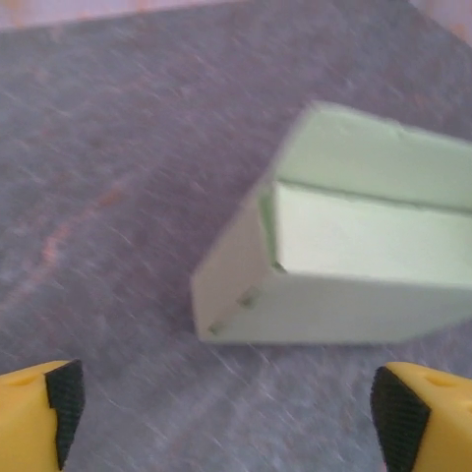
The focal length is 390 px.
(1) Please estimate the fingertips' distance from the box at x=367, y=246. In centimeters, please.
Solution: Measured from the fingertips, the box at x=367, y=246 is 10 centimeters away.
